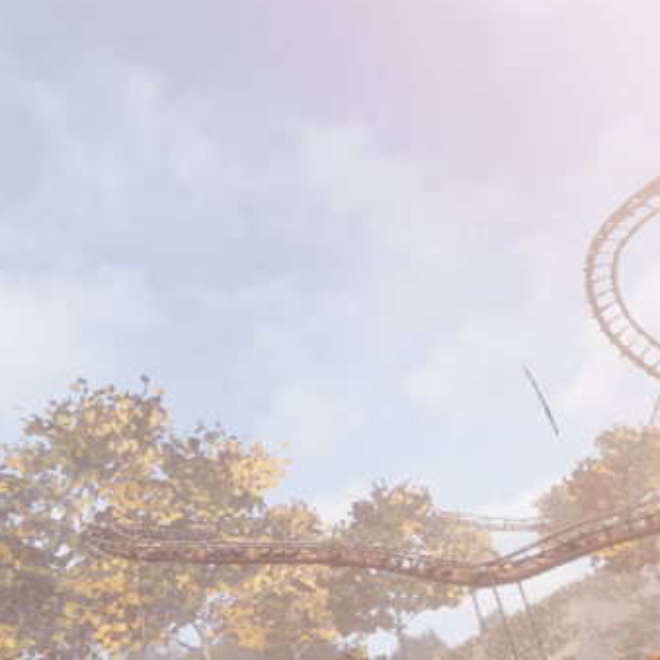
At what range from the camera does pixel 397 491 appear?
6793 centimetres

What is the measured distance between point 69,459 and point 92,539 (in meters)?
26.2

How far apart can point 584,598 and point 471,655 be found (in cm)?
1443

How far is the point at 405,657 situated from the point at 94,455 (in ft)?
123

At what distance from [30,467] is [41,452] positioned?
2186 millimetres

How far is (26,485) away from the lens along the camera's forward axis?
65573mm

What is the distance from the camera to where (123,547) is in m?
40.4

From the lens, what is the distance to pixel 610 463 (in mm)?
45115

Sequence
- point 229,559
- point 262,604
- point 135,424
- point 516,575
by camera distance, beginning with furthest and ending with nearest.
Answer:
point 135,424 → point 262,604 → point 229,559 → point 516,575

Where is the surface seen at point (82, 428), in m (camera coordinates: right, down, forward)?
(-26.44, 11.03, 68.69)

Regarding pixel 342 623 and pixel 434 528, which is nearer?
pixel 342 623

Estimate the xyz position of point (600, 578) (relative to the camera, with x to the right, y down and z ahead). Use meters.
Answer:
(30.01, 27.85, 66.59)

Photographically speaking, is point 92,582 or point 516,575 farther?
point 92,582

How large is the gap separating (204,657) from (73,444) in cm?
2608

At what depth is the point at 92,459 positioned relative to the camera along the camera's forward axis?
66.8m

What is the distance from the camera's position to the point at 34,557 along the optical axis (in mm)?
56388

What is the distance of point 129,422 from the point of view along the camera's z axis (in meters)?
72.6

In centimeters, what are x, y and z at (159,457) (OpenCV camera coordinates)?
(-1818, 1414, 6794)

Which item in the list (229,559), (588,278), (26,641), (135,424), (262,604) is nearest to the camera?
(588,278)

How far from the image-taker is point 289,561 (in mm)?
36025

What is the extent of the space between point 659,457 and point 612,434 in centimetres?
365

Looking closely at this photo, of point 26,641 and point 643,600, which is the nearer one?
point 643,600

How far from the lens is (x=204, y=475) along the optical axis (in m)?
67.8
